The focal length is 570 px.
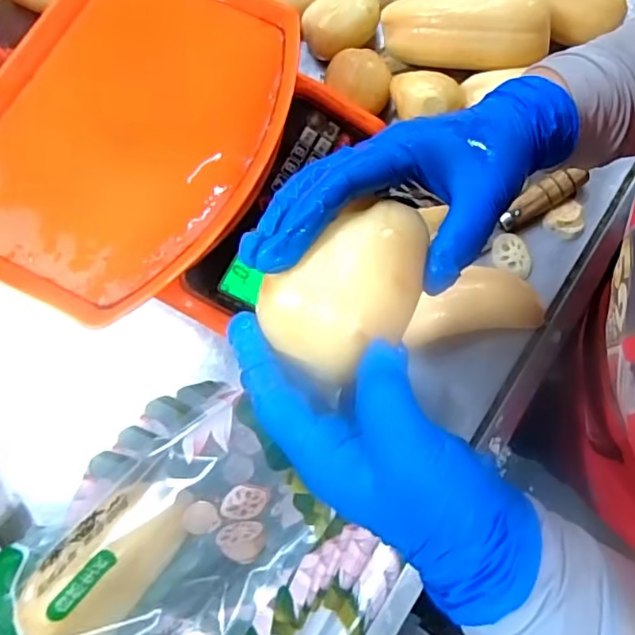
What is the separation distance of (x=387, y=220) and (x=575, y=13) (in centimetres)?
38.1

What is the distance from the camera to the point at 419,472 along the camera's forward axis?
234 mm

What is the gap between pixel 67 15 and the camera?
19.06 inches

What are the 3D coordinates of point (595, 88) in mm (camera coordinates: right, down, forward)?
(158, -129, 281)

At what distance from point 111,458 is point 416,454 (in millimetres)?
366

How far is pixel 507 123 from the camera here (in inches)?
10.77

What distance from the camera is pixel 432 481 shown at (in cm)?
23.5

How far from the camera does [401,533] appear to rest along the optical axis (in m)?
0.26

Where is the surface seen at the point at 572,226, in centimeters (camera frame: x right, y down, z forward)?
(24.3, -8.5, 49.4)

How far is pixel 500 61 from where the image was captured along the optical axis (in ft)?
1.58

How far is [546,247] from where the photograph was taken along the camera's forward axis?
510 millimetres

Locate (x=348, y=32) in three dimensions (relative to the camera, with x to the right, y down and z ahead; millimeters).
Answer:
(32, -276, 513)

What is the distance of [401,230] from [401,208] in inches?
0.59

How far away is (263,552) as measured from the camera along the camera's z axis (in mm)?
455

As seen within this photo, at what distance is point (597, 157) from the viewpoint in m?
0.31

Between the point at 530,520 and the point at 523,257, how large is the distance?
29.5 cm
